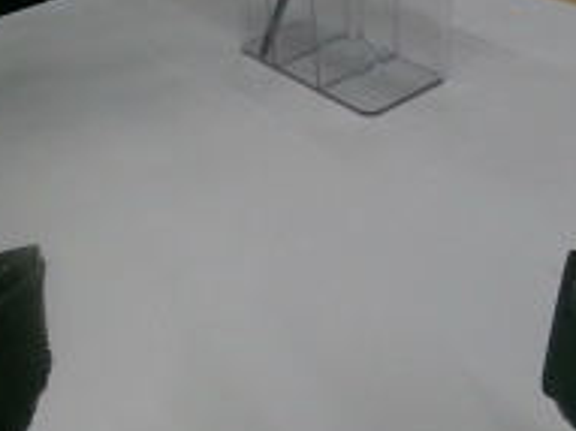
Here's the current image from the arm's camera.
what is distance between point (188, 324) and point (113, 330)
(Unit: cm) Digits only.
3.0

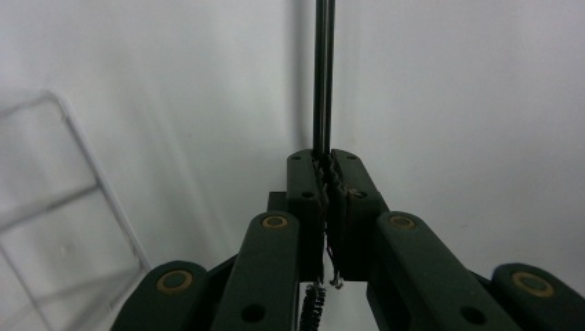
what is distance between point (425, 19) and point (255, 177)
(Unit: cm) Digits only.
9.0

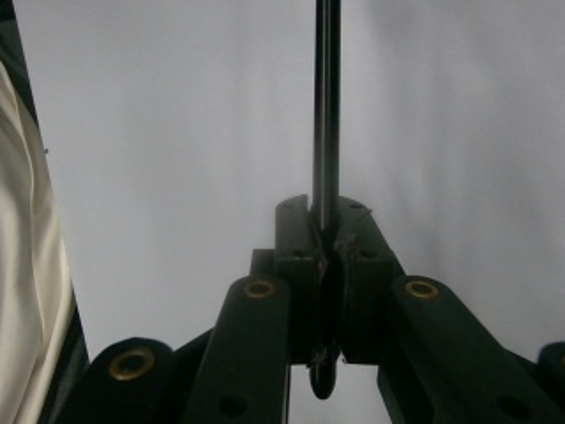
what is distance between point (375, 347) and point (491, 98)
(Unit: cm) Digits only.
12.8

